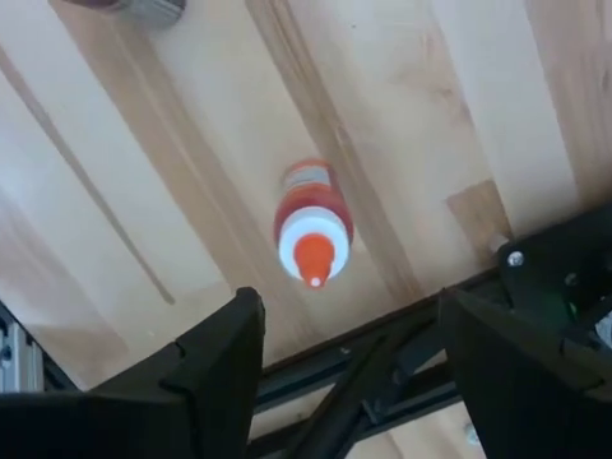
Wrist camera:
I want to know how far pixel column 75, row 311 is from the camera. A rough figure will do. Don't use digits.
Twenty-eight centimetres.
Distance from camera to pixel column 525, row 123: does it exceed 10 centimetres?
Yes.
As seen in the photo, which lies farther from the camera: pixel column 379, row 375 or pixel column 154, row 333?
Pixel column 154, row 333.
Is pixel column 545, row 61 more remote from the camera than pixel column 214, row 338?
Yes.
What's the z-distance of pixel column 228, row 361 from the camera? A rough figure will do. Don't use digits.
Seven centimetres.
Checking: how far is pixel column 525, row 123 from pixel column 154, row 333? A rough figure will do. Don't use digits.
Twenty-seven centimetres.
